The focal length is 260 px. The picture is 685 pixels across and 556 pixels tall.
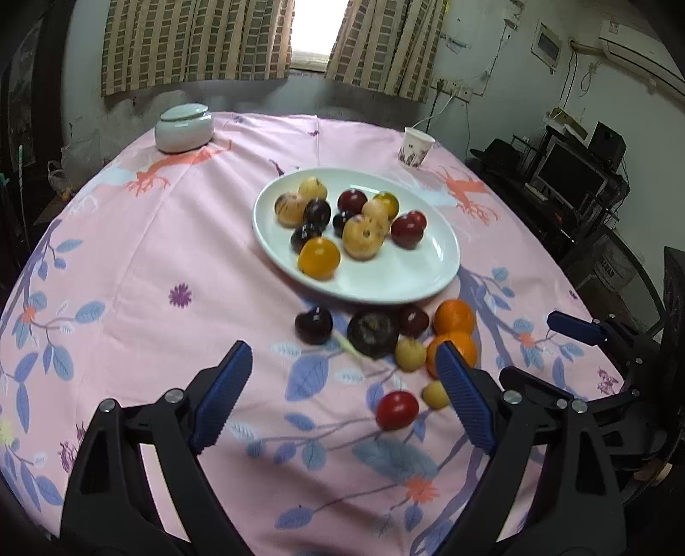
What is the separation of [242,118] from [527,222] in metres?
1.140

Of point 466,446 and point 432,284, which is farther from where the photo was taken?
point 432,284

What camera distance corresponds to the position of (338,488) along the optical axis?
0.135 metres

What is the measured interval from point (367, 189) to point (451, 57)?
45.15 inches

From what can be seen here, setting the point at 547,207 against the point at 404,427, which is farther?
the point at 547,207

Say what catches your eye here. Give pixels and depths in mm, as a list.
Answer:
- white lidded jar (184, 128): 396 mm
- pink leaf-print cloth (171, 257): 247 mm
- dark mangosteen (371, 332): 216 mm
- paper cup (415, 147): 502 mm
- red tomato (397, 409): 167 mm
- white oval plate (422, 274): 300 mm

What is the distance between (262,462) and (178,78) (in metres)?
1.298

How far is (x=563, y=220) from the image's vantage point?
0.835 metres

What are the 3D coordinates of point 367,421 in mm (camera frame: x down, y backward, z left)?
(114, -176, -19)

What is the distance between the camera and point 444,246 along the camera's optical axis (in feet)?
1.073

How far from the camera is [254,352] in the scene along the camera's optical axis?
200 millimetres

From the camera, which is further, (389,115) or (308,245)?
(389,115)

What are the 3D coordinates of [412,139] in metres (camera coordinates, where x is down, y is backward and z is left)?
(-0.280, -0.493, -0.149)

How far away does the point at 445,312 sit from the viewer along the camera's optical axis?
0.238 metres

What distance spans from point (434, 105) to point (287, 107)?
717mm

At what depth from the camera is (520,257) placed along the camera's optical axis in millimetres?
375

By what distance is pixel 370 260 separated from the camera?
0.299 meters

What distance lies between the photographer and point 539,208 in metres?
0.878
